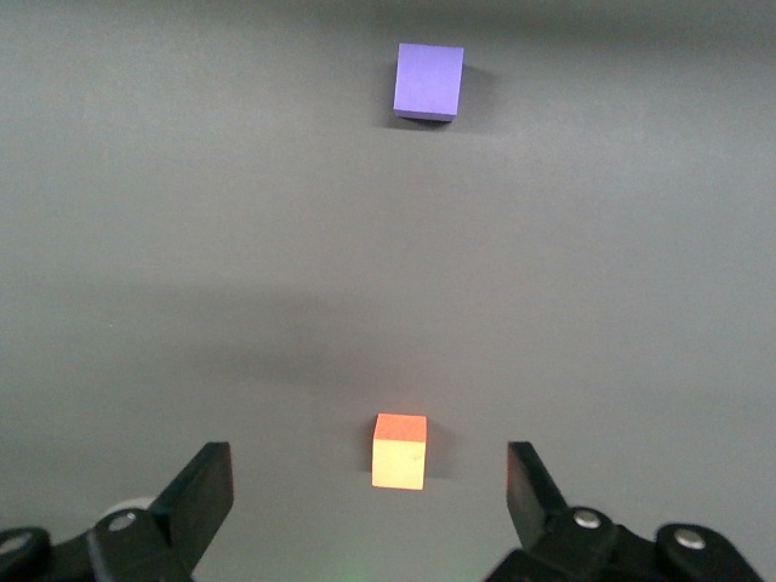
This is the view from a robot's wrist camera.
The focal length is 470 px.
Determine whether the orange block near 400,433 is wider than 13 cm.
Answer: Nope
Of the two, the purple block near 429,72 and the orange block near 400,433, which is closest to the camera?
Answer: The purple block
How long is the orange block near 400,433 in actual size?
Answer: 8.6 cm
